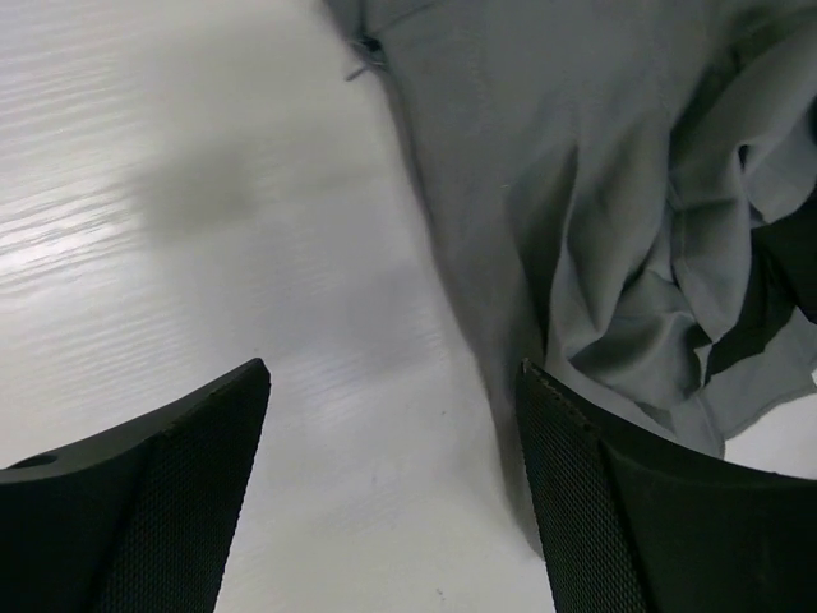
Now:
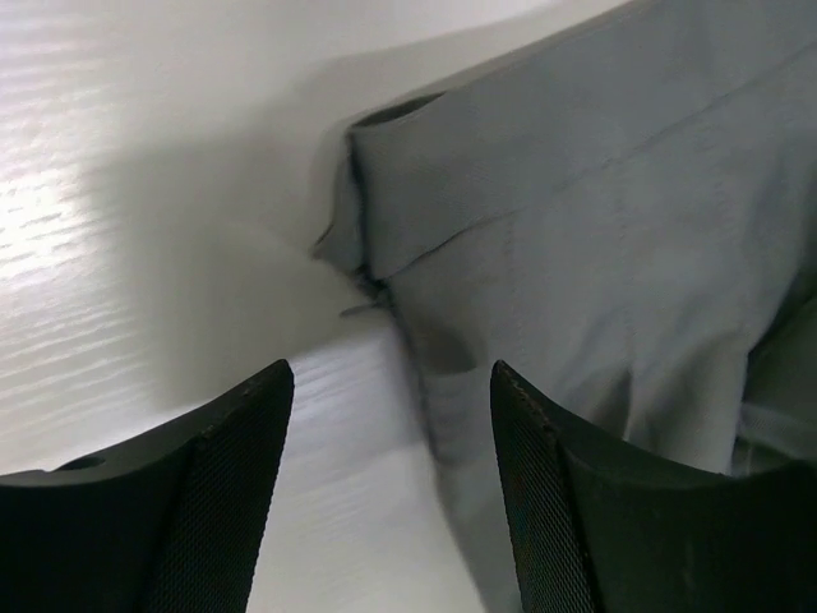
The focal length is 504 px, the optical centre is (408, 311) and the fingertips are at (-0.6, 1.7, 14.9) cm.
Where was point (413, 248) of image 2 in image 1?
[398, 6]
